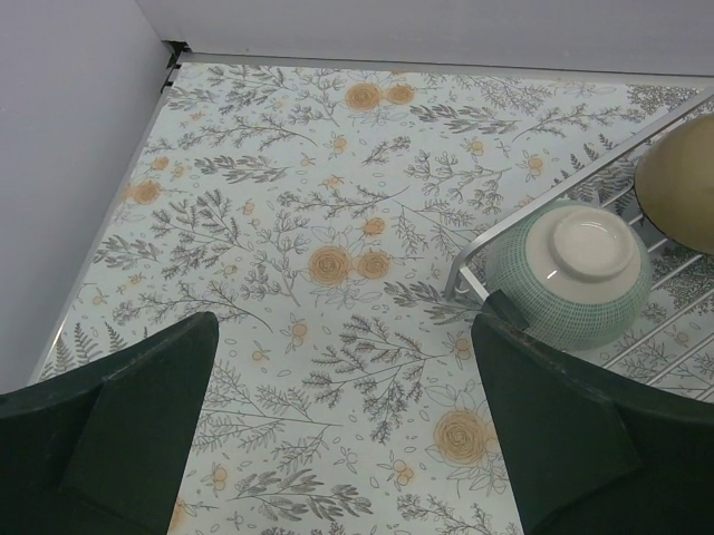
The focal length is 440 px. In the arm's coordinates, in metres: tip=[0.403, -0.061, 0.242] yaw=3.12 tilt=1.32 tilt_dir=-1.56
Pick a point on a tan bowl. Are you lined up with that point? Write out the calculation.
Tan bowl: pixel (675, 172)
Where the gripper would land if lowered straight down: (373, 411)
Gap right in the image ~ 0.222 m
Gap up in the image ~ 0.151 m
Image right, in the arm's axes = (cos(yaw), sin(yaw)) = (cos(3.12), sin(3.12)) = (-1.000, 0.022)
Image up, in the arm's axes = (-sin(yaw), cos(yaw)) = (-0.022, -1.000)
Move = gap right * image right + gap up * image up = 0.222 * (-1.000, 0.022) + 0.151 * (-0.022, -1.000) = (-0.225, -0.146) m
Target = tip + move = (0.403, -0.061) + (-0.225, -0.146) = (0.178, -0.207) m
Distance to move = sqrt((-0.225)**2 + (-0.146)**2) = 0.268 m
Lined up (within 0.02 m)? 0.268 >= 0.02, so no
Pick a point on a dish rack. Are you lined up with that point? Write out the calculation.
Dish rack: pixel (472, 287)
Where the gripper would land if lowered straight down: (373, 411)
Gap right in the image ~ 0.073 m
Gap up in the image ~ 0.075 m
Image right, in the arm's axes = (cos(yaw), sin(yaw)) = (cos(3.12), sin(3.12)) = (-1.000, 0.022)
Image up, in the arm's axes = (-sin(yaw), cos(yaw)) = (-0.022, -1.000)
Move = gap right * image right + gap up * image up = 0.073 * (-1.000, 0.022) + 0.075 * (-0.022, -1.000) = (-0.075, -0.073) m
Target = tip + move = (0.403, -0.061) + (-0.075, -0.073) = (0.328, -0.134) m
Distance to move = sqrt((-0.075)**2 + (-0.073)**2) = 0.105 m
Lined up (within 0.02 m)? 0.105 >= 0.02, so no
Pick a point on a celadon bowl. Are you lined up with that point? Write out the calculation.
Celadon bowl: pixel (573, 268)
Where the gripper would land if lowered straight down: (373, 411)
Gap right in the image ~ 0.129 m
Gap up in the image ~ 0.070 m
Image right, in the arm's axes = (cos(yaw), sin(yaw)) = (cos(3.12), sin(3.12)) = (-1.000, 0.022)
Image up, in the arm's axes = (-sin(yaw), cos(yaw)) = (-0.022, -1.000)
Move = gap right * image right + gap up * image up = 0.129 * (-1.000, 0.022) + 0.070 * (-0.022, -1.000) = (-0.131, -0.067) m
Target = tip + move = (0.403, -0.061) + (-0.131, -0.067) = (0.272, -0.128) m
Distance to move = sqrt((-0.131)**2 + (-0.067)**2) = 0.147 m
Lined up (within 0.02 m)? 0.147 >= 0.02, so no
